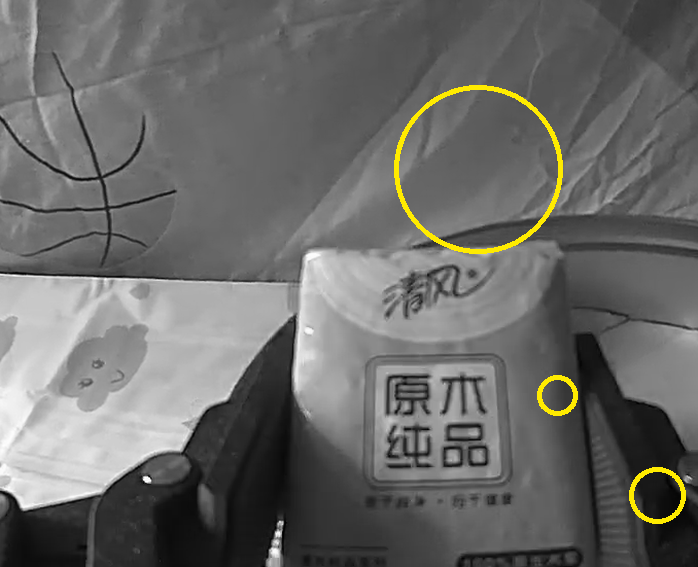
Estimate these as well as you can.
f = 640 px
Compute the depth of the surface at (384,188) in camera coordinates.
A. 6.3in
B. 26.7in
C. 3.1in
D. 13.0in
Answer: D
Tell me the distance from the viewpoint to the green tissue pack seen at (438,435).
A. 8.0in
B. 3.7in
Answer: B
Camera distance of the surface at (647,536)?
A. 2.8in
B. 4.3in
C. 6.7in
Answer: A
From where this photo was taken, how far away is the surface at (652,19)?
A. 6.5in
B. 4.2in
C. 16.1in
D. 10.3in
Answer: D
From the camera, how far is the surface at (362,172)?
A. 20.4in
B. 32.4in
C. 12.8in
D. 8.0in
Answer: C
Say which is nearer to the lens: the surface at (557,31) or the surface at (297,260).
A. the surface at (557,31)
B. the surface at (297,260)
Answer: A
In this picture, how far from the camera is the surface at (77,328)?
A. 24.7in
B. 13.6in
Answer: B
